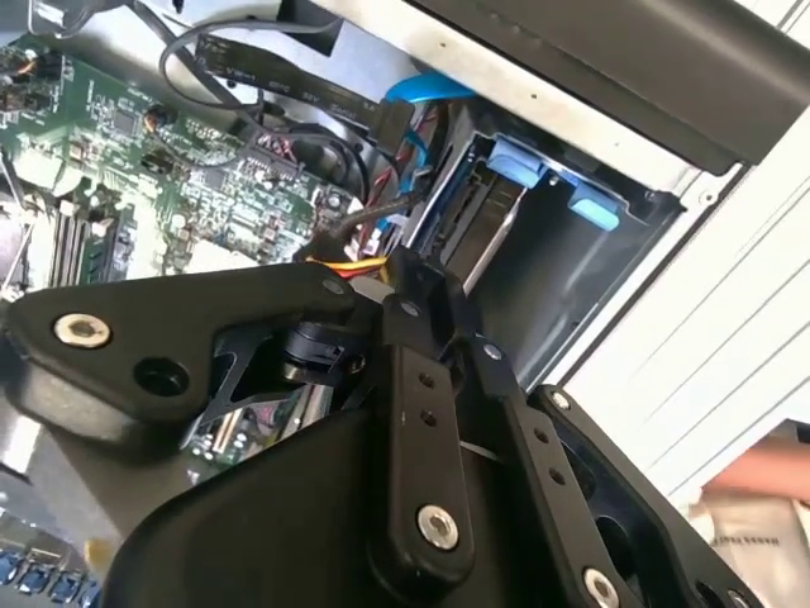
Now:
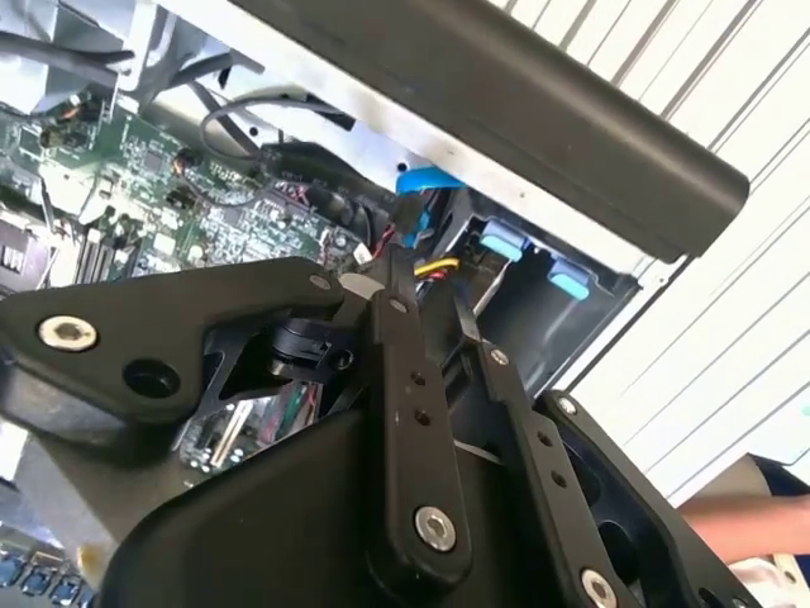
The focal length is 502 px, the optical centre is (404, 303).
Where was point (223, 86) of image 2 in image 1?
[179, 9]
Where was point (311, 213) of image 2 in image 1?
[300, 171]
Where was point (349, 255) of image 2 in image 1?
[344, 215]
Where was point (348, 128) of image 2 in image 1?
[328, 53]
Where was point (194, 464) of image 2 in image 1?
[196, 451]
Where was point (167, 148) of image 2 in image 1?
[137, 106]
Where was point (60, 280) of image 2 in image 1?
[38, 259]
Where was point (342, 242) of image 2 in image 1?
[335, 202]
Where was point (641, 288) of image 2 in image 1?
[683, 209]
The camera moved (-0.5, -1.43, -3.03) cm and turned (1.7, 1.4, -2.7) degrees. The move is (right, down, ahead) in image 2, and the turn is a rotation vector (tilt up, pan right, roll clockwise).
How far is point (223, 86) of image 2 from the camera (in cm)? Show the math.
Match in image 1: (179, 9)
Lens distortion: small
Corrected for the turn = (179, 9) rotated by (-1.7, -1.4, 2.7) degrees = (182, 15)
Parallax in y = 15 - 86 = -71 px
Pixels from centre = 15 - 303 = -288 px
Depth = (focal length · move down - pixels from centre · move ahead) / parallax = (502 · (-1.43) - (-288) · (-3.03)) / (-71) = (-717.86 - 872.64) / (-71) = -1590.5 / (-71) = 22.4 cm
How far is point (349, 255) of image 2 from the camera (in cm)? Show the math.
Match in image 1: (344, 215)
Lens distortion: small
Corrected for the turn = (344, 215) rotated by (-1.7, -1.4, 2.7) degrees = (336, 227)
Parallax in y = 227 - 255 = -28 px
Pixels from centre = 227 - 303 = -76 px
Depth = (focal length · move down - pixels from centre · move ahead) / parallax = (502 · (-1.43) - (-76) · (-3.03)) / (-28) = (-717.86 - 230.28) / (-28) = -948.14 / (-28) = 33.9 cm
